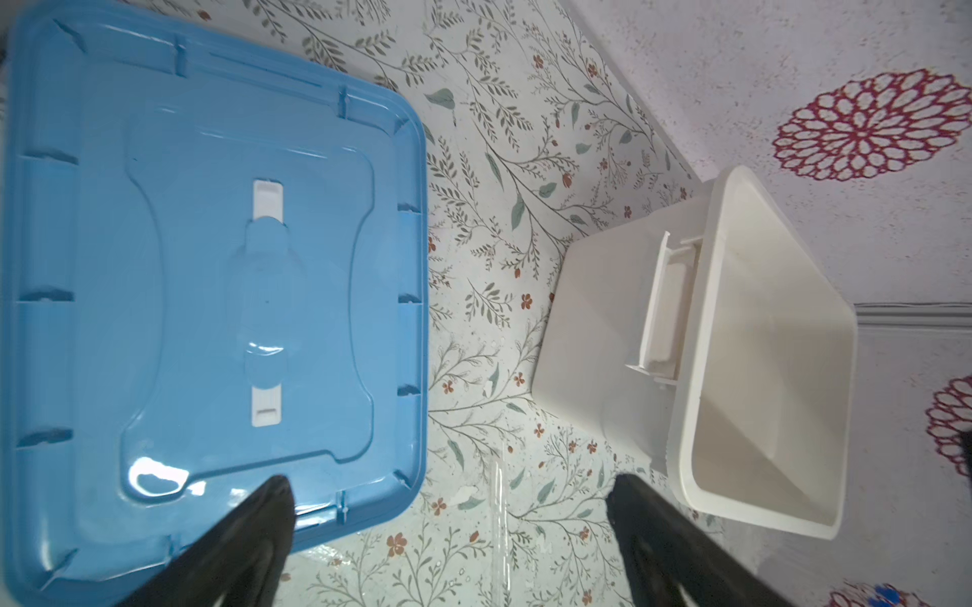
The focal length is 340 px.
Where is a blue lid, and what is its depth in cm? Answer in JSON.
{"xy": [217, 232], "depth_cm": 23.3}
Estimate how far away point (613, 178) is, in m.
0.45
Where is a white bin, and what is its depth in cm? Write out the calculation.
Pixel: (700, 340)
Opposite edges: (676, 496), (752, 173)
Span in pixels = √((752 − 676)² + (496 − 173)²) = 332 px
Physical span ≈ 22.8 cm
Depth = focal length × physical span / span in pixels = 340 × 22.8 / 332 = 23.3 cm
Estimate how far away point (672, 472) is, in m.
0.21
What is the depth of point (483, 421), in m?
0.34
